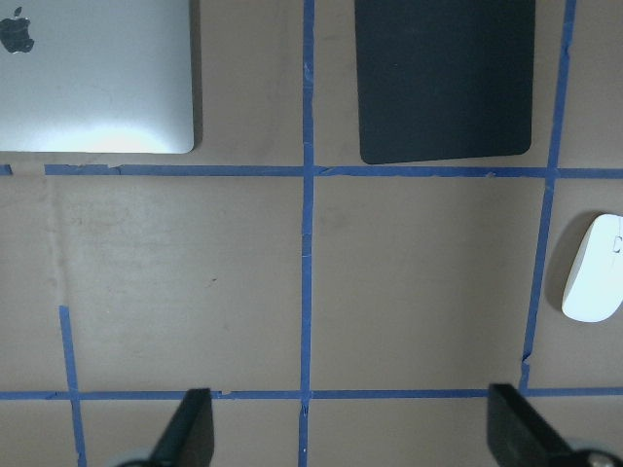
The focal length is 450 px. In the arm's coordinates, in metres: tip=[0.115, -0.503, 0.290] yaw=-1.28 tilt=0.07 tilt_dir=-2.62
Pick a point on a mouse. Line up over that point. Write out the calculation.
Mouse: pixel (594, 289)
Where the gripper would land: (321, 244)
Offset right in the picture ~ 0.280 m
Offset up in the picture ~ -0.052 m
Picture right, in the arm's axes = (cos(yaw), sin(yaw)) = (cos(-1.28), sin(-1.28)) = (0.287, -0.958)
Picture up, in the arm's axes = (-sin(yaw), cos(yaw)) = (0.958, 0.287)
Move = offset right * picture right + offset up * picture up = 0.280 * (0.287, -0.958) + (-0.052) * (0.958, 0.287) = (0.031, -0.283) m
New position = tip + move = (0.115, -0.503) + (0.031, -0.283) = (0.146, -0.786) m
Length of the move = sqrt(0.031**2 + (-0.283)**2) = 0.285 m
Already lined up (within 0.02 m)? 0.285 >= 0.02, so no
